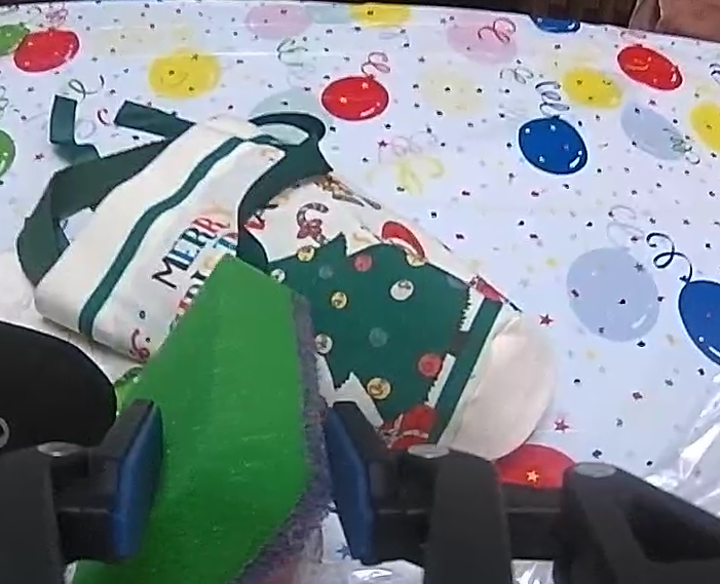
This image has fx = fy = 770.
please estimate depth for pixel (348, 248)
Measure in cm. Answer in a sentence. From the viewpoint of this photo, pixel (348, 248) is 24.8 cm away.
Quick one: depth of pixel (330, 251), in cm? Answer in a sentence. From where the picture was taken, pixel (330, 251) is about 24.8 cm away.
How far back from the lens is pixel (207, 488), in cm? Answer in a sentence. The depth of pixel (207, 488) is 12.5 cm.
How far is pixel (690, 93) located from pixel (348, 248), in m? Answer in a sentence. A straight line from pixel (690, 93) to pixel (348, 248) would be 0.286 m long.
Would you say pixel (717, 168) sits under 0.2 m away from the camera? Nope
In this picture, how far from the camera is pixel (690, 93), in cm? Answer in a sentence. The z-distance from the camera to pixel (690, 93) is 41.9 cm.
